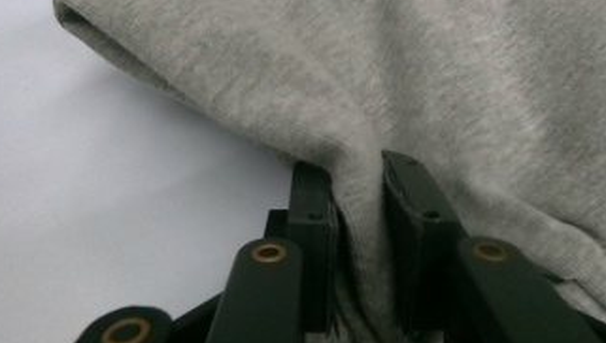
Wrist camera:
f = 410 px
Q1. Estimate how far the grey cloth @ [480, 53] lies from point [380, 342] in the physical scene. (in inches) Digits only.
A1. 2.9

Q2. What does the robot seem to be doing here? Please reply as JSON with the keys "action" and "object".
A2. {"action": "gripping", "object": "grey cloth"}

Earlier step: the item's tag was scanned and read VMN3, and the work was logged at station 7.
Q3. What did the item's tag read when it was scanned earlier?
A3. The tag read VMN3.

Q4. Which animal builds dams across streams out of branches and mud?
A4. The beaver

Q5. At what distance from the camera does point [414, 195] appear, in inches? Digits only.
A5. 2.9

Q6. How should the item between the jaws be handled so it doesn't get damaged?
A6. Hold it firmly but gently, and avoid yanking it so the fabric doesn't stretch or snag.

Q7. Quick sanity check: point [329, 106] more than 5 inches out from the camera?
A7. No.

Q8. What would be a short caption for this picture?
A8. Black gripper pinching grey fabric

